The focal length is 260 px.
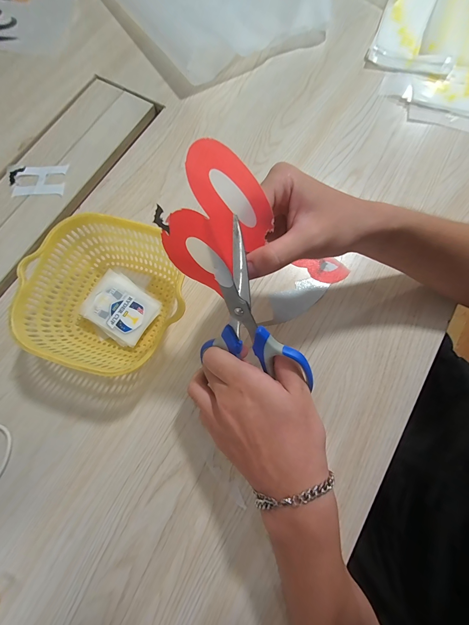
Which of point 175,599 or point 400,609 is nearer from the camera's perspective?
point 175,599

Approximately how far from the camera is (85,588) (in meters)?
0.264

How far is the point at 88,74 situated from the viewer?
470 mm

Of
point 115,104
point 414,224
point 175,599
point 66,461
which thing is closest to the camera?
point 414,224

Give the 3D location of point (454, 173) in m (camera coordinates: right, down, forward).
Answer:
(0.326, -0.205, 0.391)

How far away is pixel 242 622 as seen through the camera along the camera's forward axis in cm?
25.6

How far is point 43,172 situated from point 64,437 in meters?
0.397

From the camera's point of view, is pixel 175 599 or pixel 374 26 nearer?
pixel 175 599

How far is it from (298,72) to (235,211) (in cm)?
43.6

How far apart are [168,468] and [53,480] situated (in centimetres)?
13.2

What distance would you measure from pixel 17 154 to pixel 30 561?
1.827 ft

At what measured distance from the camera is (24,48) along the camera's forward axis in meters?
0.501

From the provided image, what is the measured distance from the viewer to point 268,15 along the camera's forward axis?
48.6 cm

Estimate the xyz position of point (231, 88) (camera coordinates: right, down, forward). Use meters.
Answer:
(-0.004, -0.378, 0.445)

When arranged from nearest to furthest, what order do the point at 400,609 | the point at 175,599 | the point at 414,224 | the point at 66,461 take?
the point at 414,224
the point at 175,599
the point at 66,461
the point at 400,609

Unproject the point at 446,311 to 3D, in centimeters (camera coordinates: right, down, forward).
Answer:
(26.1, -0.1, 32.6)

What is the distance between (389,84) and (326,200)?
414mm

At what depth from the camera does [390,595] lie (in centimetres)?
36.5

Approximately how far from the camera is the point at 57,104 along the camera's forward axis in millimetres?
458

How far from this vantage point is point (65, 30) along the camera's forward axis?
1.686ft

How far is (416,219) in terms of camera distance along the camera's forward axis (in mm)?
241

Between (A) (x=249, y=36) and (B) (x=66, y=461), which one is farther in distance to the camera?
(A) (x=249, y=36)

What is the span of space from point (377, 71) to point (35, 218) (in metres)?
0.608
